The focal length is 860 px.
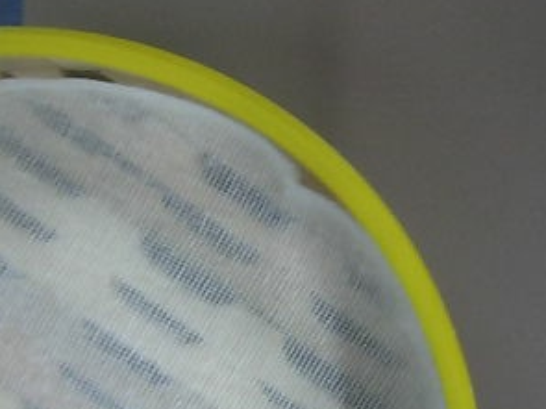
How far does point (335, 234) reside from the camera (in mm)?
236

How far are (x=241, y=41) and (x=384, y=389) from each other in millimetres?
111

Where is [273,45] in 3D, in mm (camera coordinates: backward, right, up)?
(-261, 0, 48)

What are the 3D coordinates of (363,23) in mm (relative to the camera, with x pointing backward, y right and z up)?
(-259, 27, 55)

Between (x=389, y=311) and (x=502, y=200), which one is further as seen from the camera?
(x=502, y=200)

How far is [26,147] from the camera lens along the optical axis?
0.243 metres

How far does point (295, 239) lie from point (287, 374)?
39 mm

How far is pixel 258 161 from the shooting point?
0.235 metres

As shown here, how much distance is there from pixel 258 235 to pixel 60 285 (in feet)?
0.187

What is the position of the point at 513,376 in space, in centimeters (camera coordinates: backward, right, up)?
(-26.0, 7.5, -5.4)

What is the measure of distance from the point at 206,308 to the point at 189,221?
25 millimetres

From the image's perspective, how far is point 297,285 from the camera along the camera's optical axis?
23.9cm

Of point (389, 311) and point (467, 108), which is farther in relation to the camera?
point (467, 108)

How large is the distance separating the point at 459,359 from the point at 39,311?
0.117 m

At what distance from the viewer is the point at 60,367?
24.6cm

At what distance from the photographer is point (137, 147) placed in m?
0.240

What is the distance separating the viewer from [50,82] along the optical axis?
9.38 inches

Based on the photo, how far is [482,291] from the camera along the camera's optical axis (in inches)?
10.22

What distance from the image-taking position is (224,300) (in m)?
0.242

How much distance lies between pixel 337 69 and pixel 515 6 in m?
0.057
